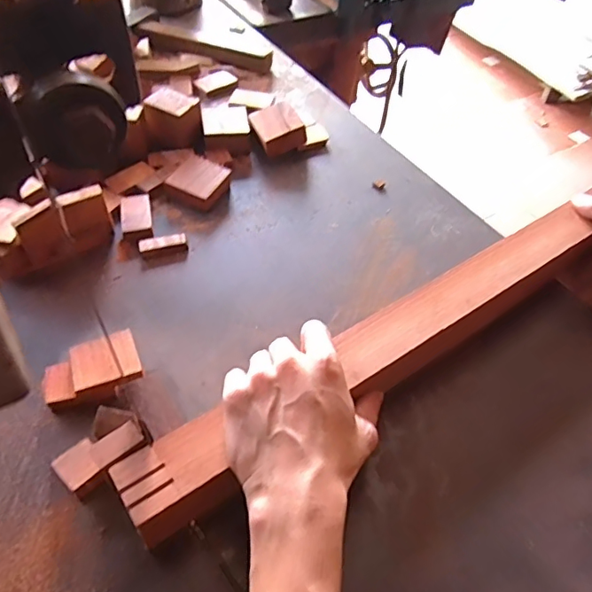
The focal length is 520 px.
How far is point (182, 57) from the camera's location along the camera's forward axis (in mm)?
770

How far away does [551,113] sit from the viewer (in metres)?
2.173

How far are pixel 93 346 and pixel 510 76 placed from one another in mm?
2476

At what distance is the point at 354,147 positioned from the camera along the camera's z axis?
673mm

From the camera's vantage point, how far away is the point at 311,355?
0.368 meters

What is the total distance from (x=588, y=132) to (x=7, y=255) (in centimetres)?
228.8

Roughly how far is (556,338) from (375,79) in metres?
1.208

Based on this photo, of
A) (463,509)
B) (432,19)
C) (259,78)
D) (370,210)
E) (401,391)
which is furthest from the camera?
(432,19)

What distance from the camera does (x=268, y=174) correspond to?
0.627 metres

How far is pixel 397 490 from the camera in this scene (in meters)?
0.387

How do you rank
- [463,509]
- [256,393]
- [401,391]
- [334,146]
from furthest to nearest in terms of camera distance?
[334,146] → [401,391] → [463,509] → [256,393]

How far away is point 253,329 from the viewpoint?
0.478m

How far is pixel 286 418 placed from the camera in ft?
1.098

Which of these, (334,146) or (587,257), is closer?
(587,257)

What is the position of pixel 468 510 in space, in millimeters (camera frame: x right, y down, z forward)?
(126, 157, 383)

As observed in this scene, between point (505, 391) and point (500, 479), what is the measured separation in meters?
0.081

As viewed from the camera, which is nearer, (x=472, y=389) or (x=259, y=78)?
(x=472, y=389)

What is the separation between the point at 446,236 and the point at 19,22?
451 millimetres

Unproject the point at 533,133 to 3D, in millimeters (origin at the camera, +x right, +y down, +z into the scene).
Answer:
(978, -671, 2159)

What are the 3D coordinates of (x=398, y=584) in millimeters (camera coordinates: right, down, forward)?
(68, 192, 348)

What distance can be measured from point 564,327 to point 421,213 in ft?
0.631

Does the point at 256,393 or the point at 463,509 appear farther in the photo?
the point at 463,509

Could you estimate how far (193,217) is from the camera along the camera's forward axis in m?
0.568
